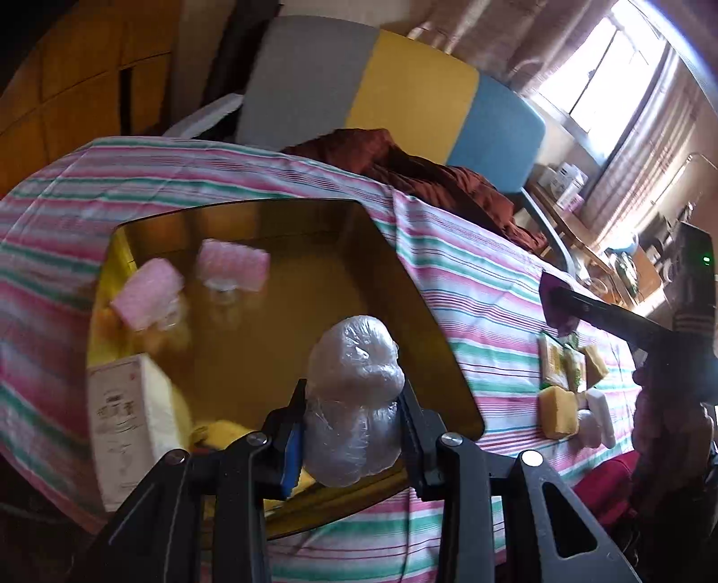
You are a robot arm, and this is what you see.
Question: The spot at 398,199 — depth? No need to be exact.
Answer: 448 mm.

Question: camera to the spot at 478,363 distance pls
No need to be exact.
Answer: 290 mm.

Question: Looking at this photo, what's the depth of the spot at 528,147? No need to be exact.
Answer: 788 mm.

